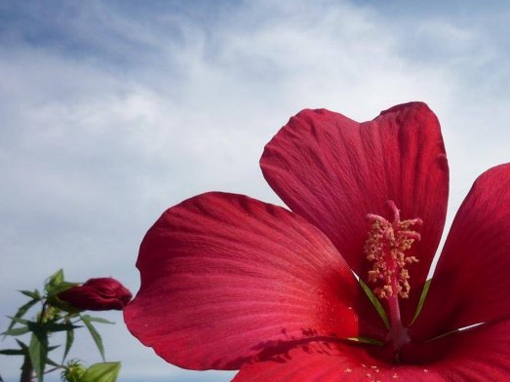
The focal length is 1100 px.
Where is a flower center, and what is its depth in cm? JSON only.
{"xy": [391, 265], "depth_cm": 40.2}
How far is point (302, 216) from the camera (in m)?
0.388
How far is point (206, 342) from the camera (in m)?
0.342
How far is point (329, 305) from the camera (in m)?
0.395
